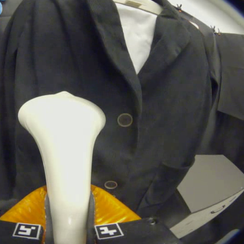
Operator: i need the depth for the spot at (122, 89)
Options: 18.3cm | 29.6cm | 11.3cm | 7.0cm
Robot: 18.3cm
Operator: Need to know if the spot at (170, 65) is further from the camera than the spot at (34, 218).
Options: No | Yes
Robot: Yes
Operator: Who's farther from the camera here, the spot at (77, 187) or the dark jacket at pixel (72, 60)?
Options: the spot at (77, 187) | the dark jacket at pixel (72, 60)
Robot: the dark jacket at pixel (72, 60)
